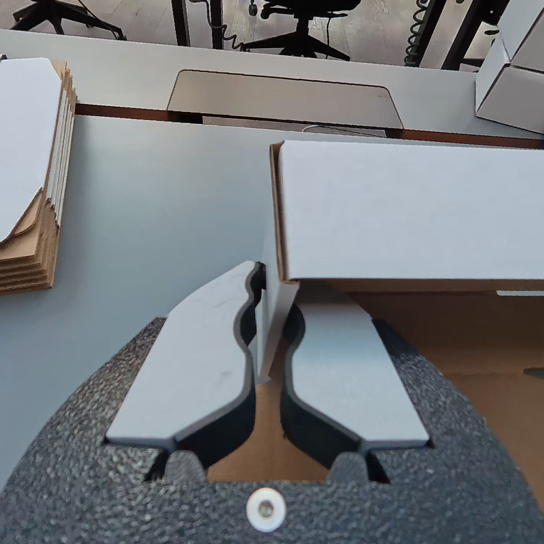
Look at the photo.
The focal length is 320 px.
**Roughly how much farther back than the box located at column 464, row 212 is the surface at column 9, row 173?**
Depth difference is 5 in.

**how far between the surface at column 80, row 110 and the box located at column 464, row 212**
~15 in

**Estimate how far from the lens the surface at column 529, row 91 is.**
The surface at column 529, row 91 sits about 14 in away.

